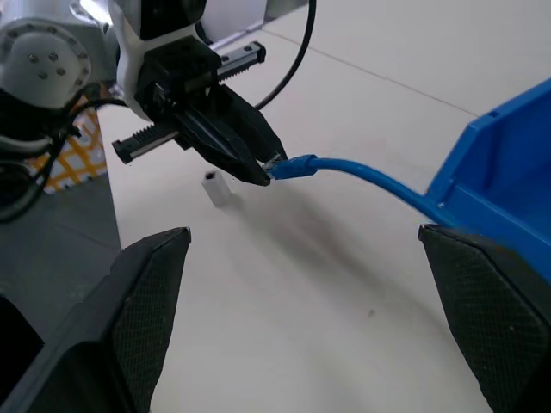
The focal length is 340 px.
[request] What distance separates the tiny block near (216, 186) from the camera?
[reply] Roughly 34 centimeters.
[request] So how far away from us is the surface at (127, 292) in this picture?
[reply] That's 6 centimeters.
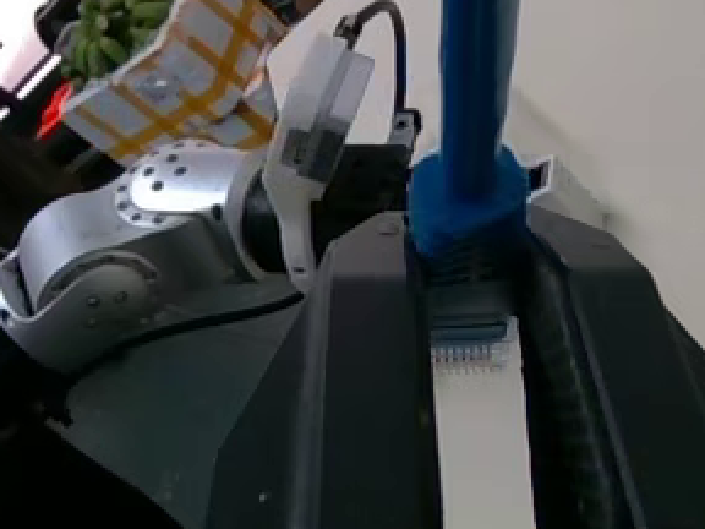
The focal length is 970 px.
[request] What distance separates the surface at (365, 375) from the camera?
[reply] Roughly 7 centimeters.
[request] So how far away from us is the surface at (461, 317) in this picture?
[reply] That's 10 centimeters.
